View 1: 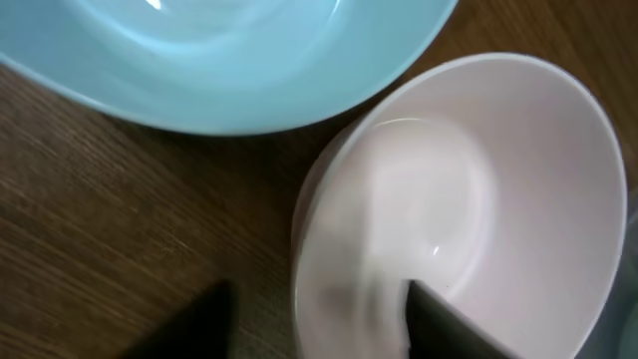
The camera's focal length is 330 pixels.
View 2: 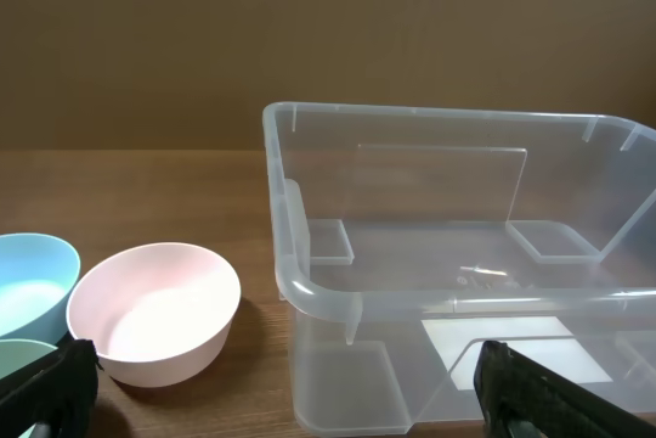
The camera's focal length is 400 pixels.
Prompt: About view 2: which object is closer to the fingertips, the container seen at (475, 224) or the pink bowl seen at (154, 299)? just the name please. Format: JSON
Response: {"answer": "pink bowl"}

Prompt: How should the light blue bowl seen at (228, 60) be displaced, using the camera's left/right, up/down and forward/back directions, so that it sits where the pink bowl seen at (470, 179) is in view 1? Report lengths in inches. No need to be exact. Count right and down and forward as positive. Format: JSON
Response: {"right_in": 4, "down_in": 2, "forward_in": 1}

